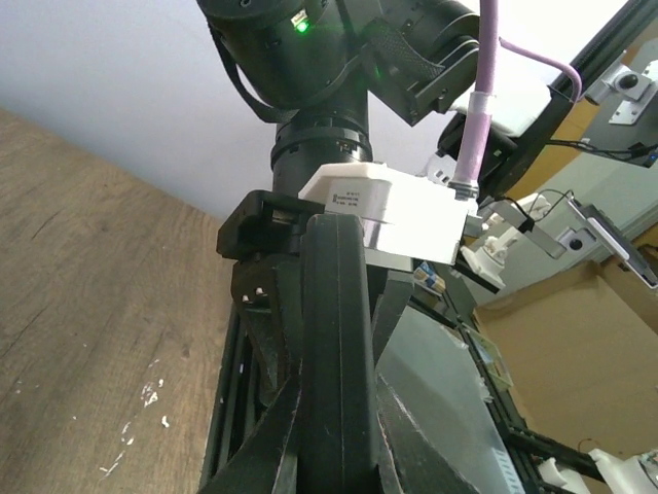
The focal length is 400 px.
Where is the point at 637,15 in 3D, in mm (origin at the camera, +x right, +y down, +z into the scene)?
(478, -368, 627)

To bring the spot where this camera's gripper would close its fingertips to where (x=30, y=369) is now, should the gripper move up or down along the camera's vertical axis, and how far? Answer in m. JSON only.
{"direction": "down", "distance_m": 0.072}

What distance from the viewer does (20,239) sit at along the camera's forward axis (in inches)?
17.61

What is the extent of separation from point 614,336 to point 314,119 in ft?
10.612

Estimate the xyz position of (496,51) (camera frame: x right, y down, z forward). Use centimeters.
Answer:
(6.3, -7.7, 15.5)

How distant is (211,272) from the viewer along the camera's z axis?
0.606m

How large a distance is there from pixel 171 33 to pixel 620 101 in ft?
2.616

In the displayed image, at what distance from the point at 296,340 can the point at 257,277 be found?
0.036m

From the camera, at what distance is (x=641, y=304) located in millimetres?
2729

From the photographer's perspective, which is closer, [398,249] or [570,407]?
[398,249]

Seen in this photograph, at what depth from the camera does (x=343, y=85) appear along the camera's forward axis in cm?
23.2

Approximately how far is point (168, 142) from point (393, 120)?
0.395 metres

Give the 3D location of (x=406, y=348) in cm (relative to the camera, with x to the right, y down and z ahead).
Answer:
(14.2, 18.9, 77.9)

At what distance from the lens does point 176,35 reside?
0.617m

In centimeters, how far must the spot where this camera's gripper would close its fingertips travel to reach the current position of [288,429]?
3.2

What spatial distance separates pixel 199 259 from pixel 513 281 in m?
3.364

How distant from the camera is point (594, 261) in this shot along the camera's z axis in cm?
318.9

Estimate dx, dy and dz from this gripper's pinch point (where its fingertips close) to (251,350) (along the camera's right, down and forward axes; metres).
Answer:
(-0.109, 0.098, 0.440)

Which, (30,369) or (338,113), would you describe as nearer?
(338,113)

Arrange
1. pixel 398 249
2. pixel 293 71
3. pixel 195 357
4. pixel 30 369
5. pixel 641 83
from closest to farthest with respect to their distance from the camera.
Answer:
pixel 398 249 → pixel 293 71 → pixel 30 369 → pixel 195 357 → pixel 641 83

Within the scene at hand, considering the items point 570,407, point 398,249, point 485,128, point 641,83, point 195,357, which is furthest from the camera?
point 570,407

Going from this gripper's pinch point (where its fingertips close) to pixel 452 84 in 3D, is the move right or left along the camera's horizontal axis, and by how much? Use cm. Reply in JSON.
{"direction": "right", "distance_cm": 6.9}

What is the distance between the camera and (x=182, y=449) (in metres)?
0.383

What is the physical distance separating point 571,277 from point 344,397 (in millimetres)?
3742

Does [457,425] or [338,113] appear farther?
[457,425]

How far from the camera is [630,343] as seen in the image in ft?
8.607

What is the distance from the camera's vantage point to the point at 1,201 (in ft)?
1.546
